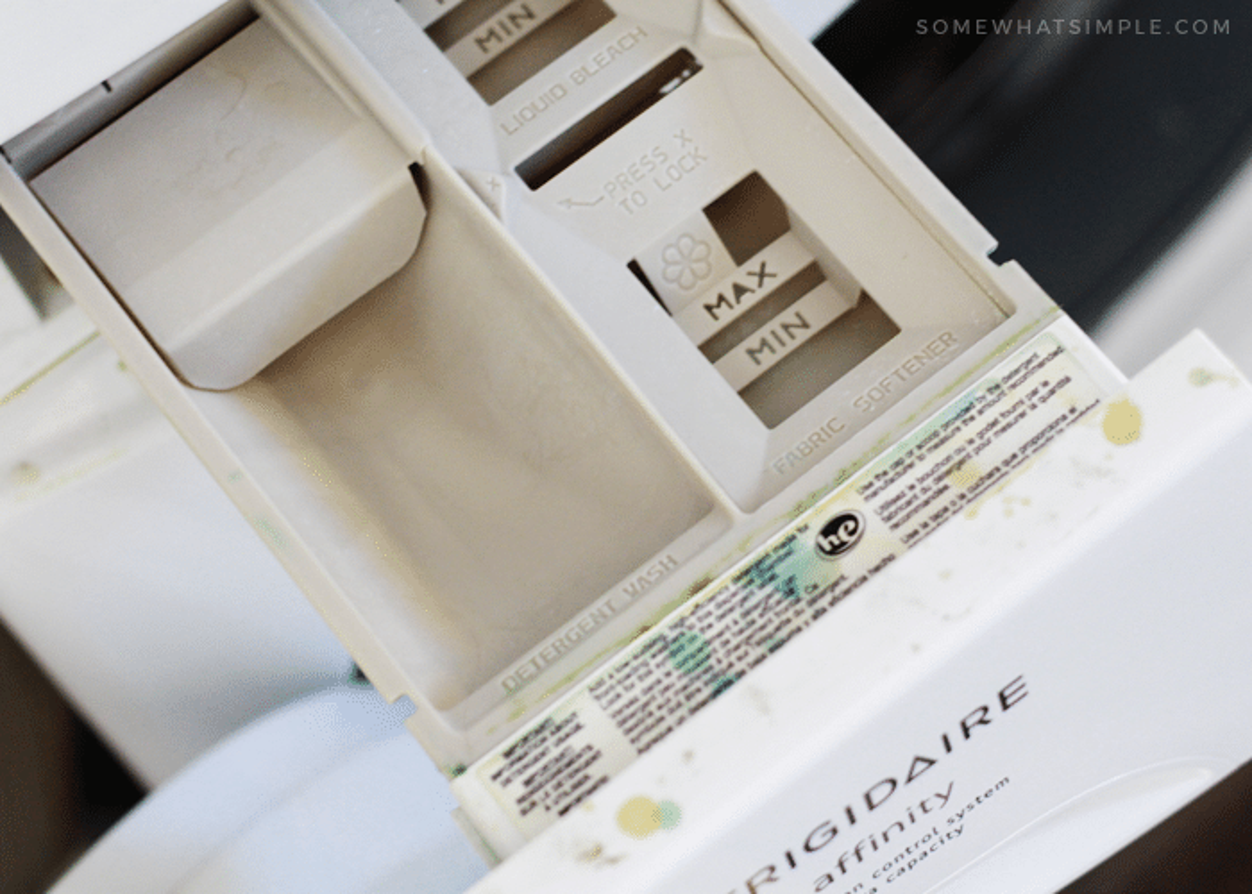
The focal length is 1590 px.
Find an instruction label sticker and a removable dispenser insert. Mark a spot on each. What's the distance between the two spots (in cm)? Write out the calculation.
Instruction label sticker: at (789, 587), depth ≈ 32.9 cm
Removable dispenser insert: at (238, 208), depth ≈ 37.2 cm
Offset across the image ≈ 15.1 cm
Depth offset = 37.2 − 32.9 = 4.3 cm
Straight-line distance = √(offset across the image² + depth offset²) = √(15.1² + 4.3²) = 15.7 cm
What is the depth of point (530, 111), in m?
0.390
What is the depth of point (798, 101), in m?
0.374
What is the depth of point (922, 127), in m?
0.530
